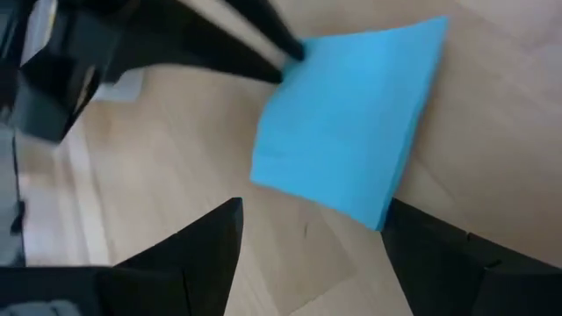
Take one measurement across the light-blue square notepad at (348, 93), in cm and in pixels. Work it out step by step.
Real size ≈ 7.7 cm
Edges: (312, 200), (370, 32)
Apparent size = √((370 - 312)² + (200 - 32)²) = 178 px
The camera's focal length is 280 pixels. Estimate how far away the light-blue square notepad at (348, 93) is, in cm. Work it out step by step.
Distance from the camera = focal length · real size / apparent size = 280 · 7.7 / 178 = 12.1 cm
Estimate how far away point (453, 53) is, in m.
0.102
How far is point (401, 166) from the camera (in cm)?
10.8
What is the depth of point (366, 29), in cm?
12.3
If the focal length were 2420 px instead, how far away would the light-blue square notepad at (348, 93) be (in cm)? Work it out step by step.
Distance from the camera = focal length · real size / apparent size = 2420 · 7.7 / 178 = 104.7 cm
